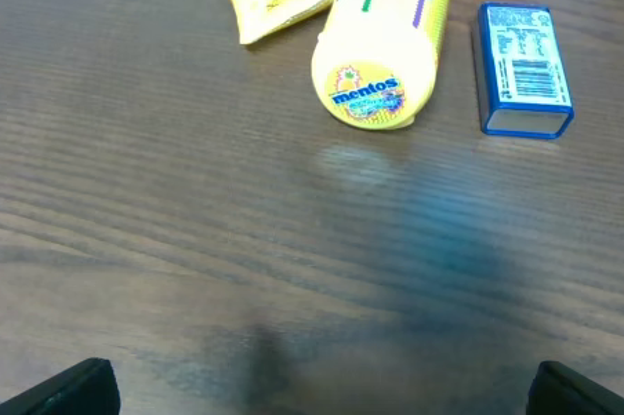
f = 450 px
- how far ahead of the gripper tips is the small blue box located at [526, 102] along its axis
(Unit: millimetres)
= 144
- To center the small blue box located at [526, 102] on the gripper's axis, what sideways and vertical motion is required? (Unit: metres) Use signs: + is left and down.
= (-0.098, -0.032)
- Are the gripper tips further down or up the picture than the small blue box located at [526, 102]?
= down
